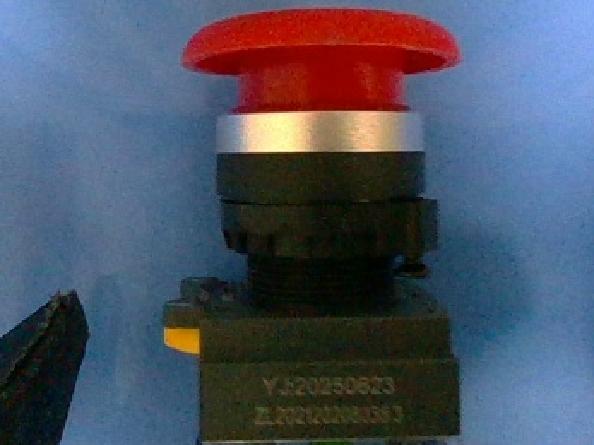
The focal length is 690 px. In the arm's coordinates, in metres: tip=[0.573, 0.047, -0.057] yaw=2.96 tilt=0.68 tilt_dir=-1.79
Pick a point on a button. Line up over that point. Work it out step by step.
Button: at (320, 250)
Going straight down, the gripper lands at: (348, 302)
Gap right in the picture: about -0.005 m
Gap up in the picture: about 0.007 m
Picture right, in the arm's axes = (cos(yaw), sin(yaw)) = (cos(2.96), sin(2.96)) = (-0.984, 0.181)
Picture up, in the arm's axes = (-sin(yaw), cos(yaw)) = (-0.181, -0.984)
Move = gap right * picture right + gap up * picture up = -0.005 * (-0.984, 0.181) + 0.007 * (-0.181, -0.984) = (0.004, -0.008) m
Target = tip + move = (0.573, 0.047) + (0.004, -0.008) = (0.577, 0.039) m
Length of the move = sqrt(0.004^2 + (-0.008)^2) = 0.009 m
Lined up before moving (within 0.02 m)? 0.009 < 0.02, so yes
